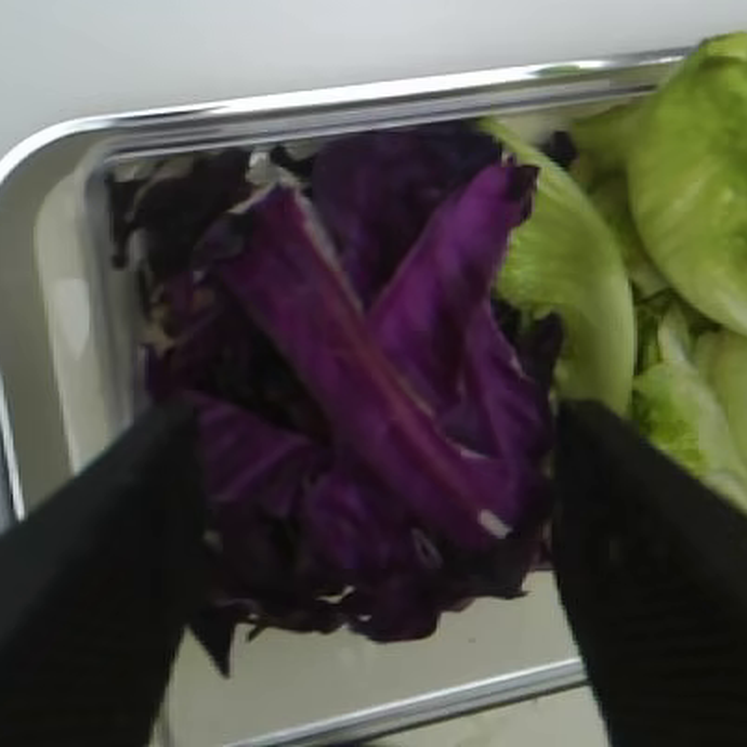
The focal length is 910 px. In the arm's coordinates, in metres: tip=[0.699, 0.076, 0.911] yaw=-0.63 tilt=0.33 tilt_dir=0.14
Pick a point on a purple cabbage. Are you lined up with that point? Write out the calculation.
Purple cabbage: pixel (372, 320)
Spot straight below the gripper: (291, 341)
Error right in the image: about 0.018 m
Error up in the image: about 0.002 m
Image right, in the arm's axes = (cos(yaw), sin(yaw)) = (cos(-0.63), sin(-0.63)) = (0.808, -0.589)
Image up, in the arm's axes = (-sin(yaw), cos(yaw)) = (0.589, 0.808)
Move = error right * image right + error up * image up = 0.018 * (0.808, -0.589) + 0.002 * (0.589, 0.808) = (0.016, -0.009) m
New position = tip + move = (0.699, 0.076) + (0.016, -0.009) = (0.715, 0.067) m
Distance to move = sqrt(0.016^2 + (-0.009)^2) = 0.018 m
Lined up (within 0.02 m)? 0.018 < 0.02, so yes
